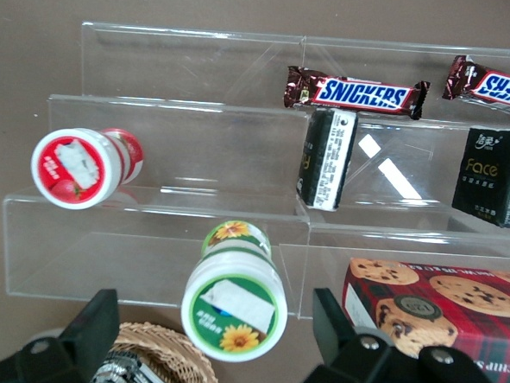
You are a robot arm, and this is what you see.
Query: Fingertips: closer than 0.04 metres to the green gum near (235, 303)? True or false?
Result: true
